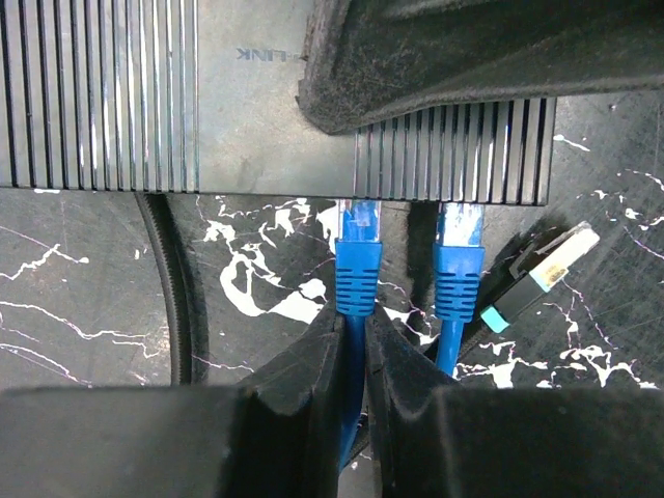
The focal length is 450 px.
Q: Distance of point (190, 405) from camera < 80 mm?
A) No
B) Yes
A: B)
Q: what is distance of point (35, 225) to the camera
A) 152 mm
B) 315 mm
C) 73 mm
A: A)
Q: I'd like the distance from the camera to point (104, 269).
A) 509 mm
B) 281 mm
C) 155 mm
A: C)
